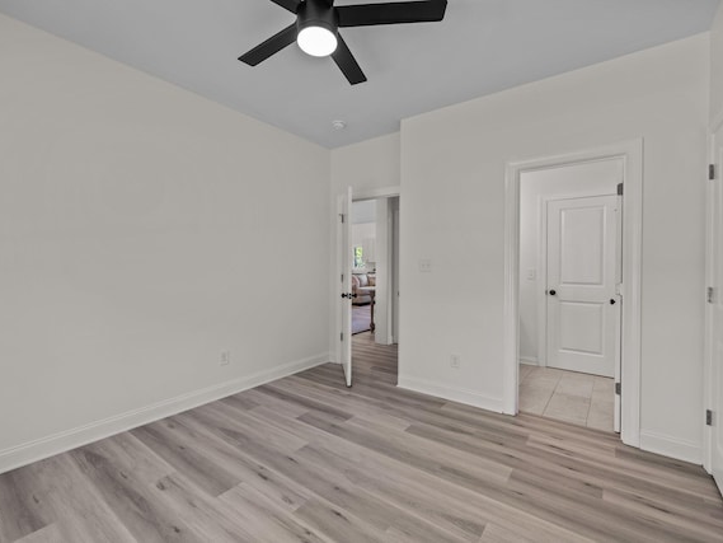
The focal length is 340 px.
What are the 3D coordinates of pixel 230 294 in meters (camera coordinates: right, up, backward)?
(-1.25, -0.22, -3.24)

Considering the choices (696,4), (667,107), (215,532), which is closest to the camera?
(215,532)

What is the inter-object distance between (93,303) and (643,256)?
150 inches

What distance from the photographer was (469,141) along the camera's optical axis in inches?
119

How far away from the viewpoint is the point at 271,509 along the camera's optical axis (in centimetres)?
174

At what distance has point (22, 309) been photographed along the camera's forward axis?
2086 mm

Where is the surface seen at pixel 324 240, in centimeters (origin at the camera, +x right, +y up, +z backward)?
(-46, 38, -427)

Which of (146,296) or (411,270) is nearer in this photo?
(146,296)

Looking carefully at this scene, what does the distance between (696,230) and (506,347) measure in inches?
56.6

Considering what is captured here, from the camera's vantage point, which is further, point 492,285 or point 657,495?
point 492,285

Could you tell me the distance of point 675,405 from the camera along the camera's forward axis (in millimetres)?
2203

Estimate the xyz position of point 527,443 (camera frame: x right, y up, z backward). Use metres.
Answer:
(1.16, -1.20, -2.37)

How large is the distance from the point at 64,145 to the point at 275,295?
6.83ft

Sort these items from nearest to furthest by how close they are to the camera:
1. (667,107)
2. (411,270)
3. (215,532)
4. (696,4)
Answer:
(215,532), (696,4), (667,107), (411,270)

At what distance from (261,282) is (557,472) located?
2.88 m

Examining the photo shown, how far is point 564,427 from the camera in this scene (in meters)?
2.59

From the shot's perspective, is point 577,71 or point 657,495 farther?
point 577,71

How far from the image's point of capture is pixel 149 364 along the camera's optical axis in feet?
8.81

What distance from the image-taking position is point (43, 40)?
2157mm

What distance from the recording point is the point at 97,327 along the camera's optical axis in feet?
7.85

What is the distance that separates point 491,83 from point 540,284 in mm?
2488

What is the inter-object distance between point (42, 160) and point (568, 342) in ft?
16.6

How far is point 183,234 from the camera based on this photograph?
2.87m
